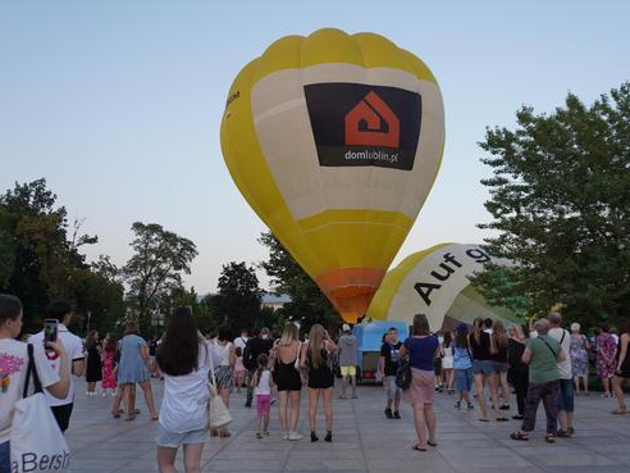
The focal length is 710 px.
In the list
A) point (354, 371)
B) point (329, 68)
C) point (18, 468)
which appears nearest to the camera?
point (18, 468)

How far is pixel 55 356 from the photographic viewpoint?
16.6ft

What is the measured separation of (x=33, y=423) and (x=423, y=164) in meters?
20.1

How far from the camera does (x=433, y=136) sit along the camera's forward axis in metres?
23.6

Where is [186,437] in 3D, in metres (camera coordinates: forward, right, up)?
(5.95, -1.08, -1.69)

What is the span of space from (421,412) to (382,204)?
43.2 ft

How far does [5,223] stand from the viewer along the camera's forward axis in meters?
54.1

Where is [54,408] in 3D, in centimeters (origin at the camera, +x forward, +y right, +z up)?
(643, -237, -156)

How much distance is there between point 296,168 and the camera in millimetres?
22019

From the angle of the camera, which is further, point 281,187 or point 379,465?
point 281,187

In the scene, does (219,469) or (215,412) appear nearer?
(215,412)

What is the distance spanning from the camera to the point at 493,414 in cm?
1381

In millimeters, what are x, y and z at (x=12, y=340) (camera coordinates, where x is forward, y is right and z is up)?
(4472, -1917, -656)

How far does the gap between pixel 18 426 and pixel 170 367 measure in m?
1.94

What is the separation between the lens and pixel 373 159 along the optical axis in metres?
21.8

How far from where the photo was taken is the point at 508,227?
75.0 feet

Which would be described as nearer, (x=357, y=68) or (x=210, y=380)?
(x=210, y=380)

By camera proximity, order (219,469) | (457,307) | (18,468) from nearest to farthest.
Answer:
(18,468) → (219,469) → (457,307)

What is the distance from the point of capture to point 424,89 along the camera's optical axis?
23.6m

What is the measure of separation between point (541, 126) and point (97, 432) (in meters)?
17.2

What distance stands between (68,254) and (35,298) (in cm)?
455

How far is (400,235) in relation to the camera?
23292mm

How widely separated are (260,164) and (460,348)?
33.6ft
